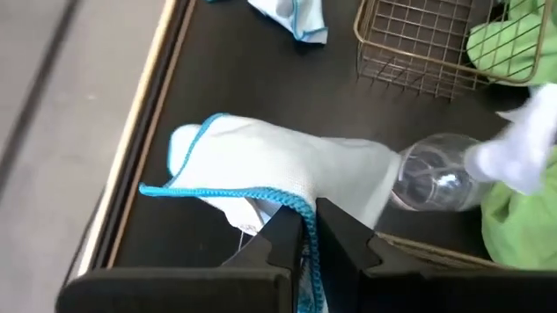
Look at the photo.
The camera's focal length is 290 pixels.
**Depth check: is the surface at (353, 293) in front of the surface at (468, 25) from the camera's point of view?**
yes

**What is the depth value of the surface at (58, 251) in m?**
1.26 m

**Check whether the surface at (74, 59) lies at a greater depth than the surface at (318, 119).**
yes

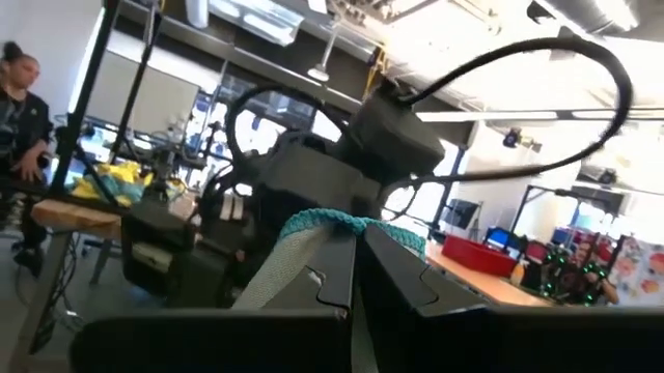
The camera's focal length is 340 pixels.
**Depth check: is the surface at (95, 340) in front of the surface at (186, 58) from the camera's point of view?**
yes

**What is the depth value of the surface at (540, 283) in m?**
3.03 m

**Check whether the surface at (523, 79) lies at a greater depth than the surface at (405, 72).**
no

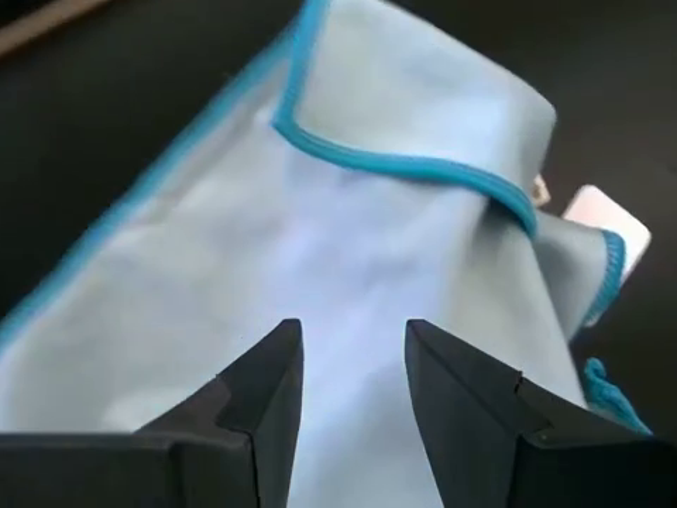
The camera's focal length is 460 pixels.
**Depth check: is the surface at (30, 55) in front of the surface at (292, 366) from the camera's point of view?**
no

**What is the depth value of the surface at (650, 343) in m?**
0.19 m

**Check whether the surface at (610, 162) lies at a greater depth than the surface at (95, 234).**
yes

